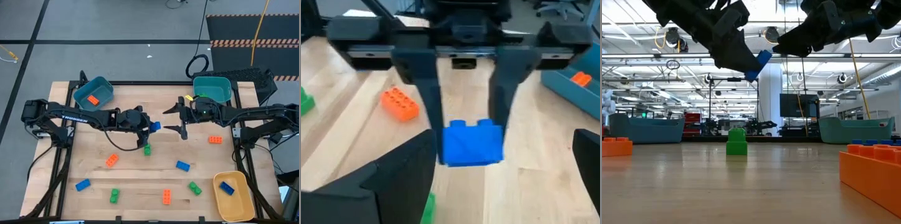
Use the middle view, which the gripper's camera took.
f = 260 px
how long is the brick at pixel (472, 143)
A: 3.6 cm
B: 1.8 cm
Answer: A
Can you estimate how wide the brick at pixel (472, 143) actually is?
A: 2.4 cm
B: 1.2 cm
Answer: A
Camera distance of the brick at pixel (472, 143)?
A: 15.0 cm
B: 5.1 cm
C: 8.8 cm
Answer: A
